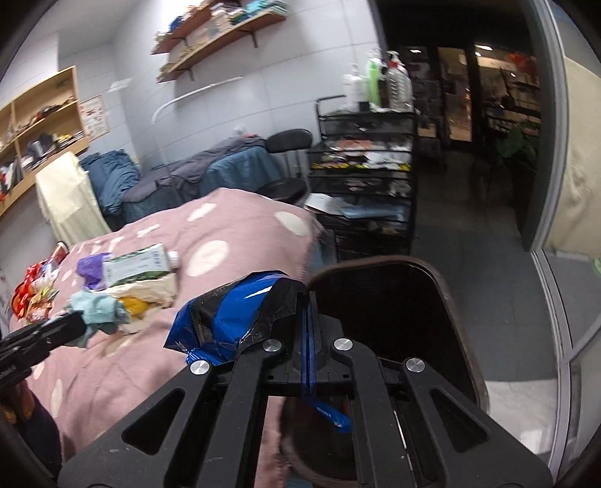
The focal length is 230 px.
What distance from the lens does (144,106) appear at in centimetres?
177.3

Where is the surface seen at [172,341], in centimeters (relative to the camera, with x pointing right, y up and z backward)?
(-6.5, -4.9, -9.3)

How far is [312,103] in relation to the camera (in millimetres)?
1173

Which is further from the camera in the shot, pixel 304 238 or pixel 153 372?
pixel 304 238

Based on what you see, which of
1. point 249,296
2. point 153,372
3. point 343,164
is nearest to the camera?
point 249,296

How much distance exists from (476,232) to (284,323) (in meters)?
1.76

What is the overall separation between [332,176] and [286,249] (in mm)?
423

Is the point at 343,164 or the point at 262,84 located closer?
the point at 343,164

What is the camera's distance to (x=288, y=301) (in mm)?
105

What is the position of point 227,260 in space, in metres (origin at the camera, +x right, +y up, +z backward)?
(-0.107, -0.025, -0.306)

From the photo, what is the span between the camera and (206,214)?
1.418ft

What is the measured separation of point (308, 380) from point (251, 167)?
4.179ft

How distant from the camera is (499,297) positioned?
848 millimetres

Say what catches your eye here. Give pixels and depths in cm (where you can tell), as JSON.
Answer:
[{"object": "blue-covered bed", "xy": [210, 172], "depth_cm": 101.1}, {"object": "dark trash bin", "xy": [400, 306], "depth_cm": 36.4}, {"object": "blue snack wrapper", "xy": [233, 317], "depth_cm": 8.8}, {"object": "stool", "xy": [289, 143], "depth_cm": 127.1}, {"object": "black wire rack", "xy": [364, 187]}]

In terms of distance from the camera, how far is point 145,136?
2.06 meters

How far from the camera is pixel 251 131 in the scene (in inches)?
57.60

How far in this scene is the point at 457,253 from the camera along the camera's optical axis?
1.21m

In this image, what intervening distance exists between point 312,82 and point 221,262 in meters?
1.24
